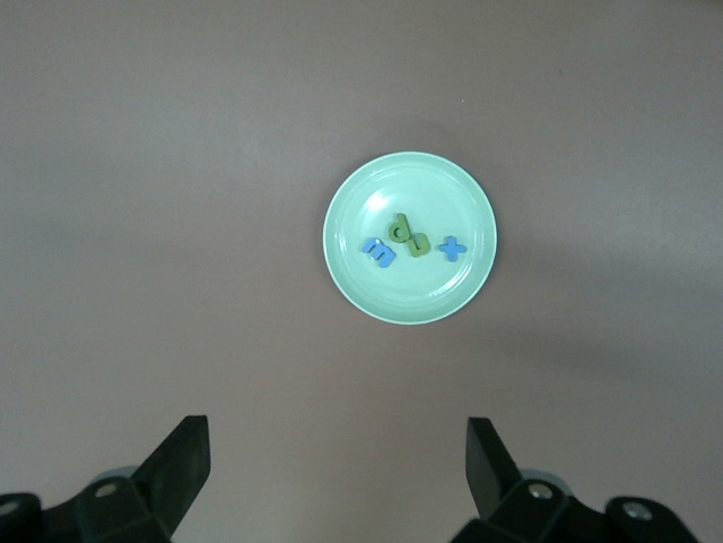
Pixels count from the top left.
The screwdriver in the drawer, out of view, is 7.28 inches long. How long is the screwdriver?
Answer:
The screwdriver is 7.28 inches long.
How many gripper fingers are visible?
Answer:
Two
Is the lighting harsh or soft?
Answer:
Fairly soft and dim
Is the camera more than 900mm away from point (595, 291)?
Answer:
No
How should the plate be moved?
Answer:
Keep it level
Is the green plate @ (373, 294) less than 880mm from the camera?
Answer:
Yes
